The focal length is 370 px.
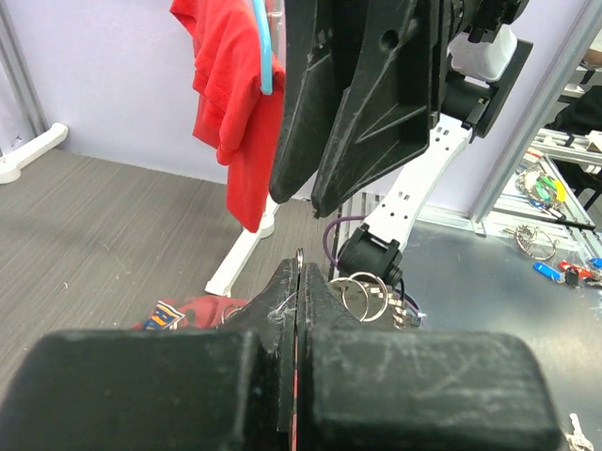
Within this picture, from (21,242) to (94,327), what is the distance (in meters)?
0.23

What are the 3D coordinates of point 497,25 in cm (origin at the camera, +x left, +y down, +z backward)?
(-14.2, -14.6, -26.4)

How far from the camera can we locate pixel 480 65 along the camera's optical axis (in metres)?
0.41

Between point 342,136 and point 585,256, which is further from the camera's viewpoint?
point 585,256

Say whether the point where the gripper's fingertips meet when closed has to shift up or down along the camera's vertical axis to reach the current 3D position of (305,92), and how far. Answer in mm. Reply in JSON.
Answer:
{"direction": "up", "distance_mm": 81}

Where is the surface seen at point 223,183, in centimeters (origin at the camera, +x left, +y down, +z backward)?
(16.8, -9.3, -79.6)

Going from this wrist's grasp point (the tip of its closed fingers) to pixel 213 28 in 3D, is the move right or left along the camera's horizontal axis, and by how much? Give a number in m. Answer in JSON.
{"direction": "left", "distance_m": 0.103}

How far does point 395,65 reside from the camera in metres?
0.18

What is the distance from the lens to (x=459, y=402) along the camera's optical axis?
31 millimetres

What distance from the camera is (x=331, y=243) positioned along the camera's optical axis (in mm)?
700

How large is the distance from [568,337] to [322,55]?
2.141 ft

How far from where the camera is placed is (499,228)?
0.79 metres

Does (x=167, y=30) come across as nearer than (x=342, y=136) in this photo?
No

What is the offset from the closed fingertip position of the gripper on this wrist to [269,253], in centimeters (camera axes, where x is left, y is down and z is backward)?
(5.4, 3.0, -51.0)

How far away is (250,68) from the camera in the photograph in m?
0.37

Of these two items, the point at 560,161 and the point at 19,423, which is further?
the point at 560,161

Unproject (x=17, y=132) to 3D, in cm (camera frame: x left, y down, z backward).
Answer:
(63.3, -21.0, -81.2)

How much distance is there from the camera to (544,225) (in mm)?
822

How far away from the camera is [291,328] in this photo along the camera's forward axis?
0.08m

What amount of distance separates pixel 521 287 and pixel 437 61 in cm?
62.1

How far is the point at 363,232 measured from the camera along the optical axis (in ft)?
1.65

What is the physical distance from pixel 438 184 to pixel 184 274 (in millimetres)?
543

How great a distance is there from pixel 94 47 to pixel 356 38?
0.73 meters

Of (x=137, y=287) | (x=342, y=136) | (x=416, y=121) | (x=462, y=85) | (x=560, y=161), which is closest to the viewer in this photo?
(x=342, y=136)

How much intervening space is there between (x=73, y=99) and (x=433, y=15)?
2.828 feet

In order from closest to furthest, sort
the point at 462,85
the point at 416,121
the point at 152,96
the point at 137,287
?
the point at 416,121, the point at 462,85, the point at 137,287, the point at 152,96

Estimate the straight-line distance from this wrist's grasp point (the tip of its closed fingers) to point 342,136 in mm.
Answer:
62
